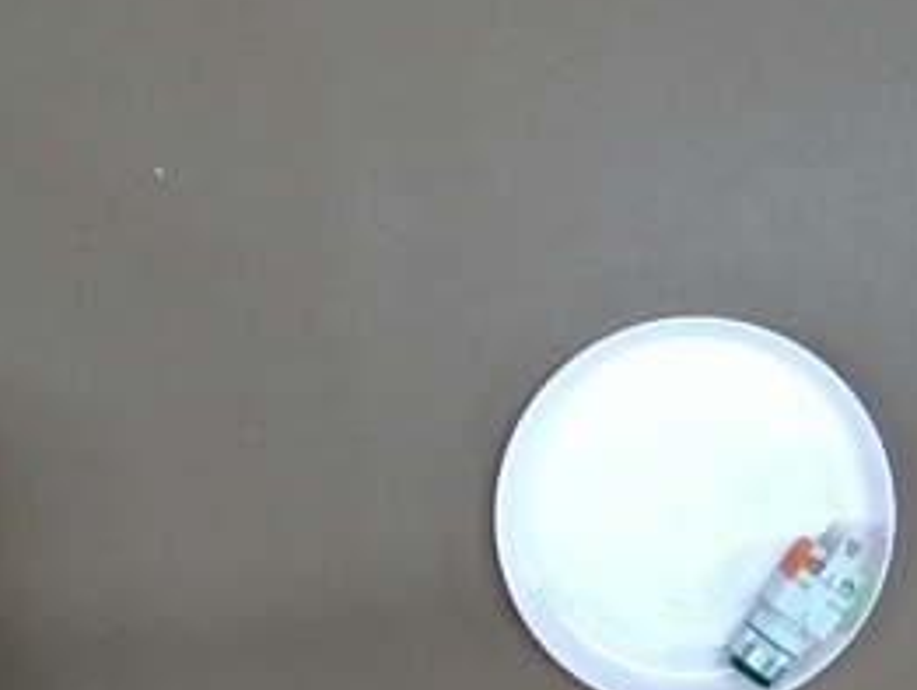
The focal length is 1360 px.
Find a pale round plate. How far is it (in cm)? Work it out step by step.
Position in the image: (698, 443)
Endpoints: (498, 516), (894, 516)
Size in pixels = 894 − 498 = 396 px
Real size ≈ 18.3 cm
Depth = focal length × real size ÷ size in pixels = 1360 × 18.3 ÷ 396 = 62.8 cm
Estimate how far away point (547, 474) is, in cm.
63.9
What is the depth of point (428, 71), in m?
0.630
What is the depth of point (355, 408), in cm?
64.2
